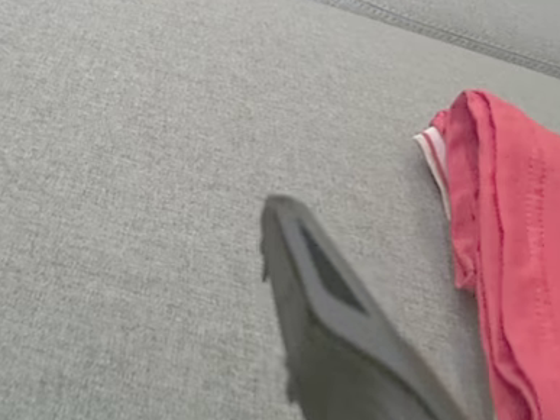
For the point at column 449, row 417 versus the point at column 73, row 71, the deeper object is the point at column 73, row 71.
The distance separating the point at column 449, row 417 and the point at column 401, row 186 is roughly 21.6 centimetres.
The point at column 41, row 401 has a depth from the camera of 16.3 centimetres.
The camera is separated from the point at column 401, row 186 by 28.9 centimetres.
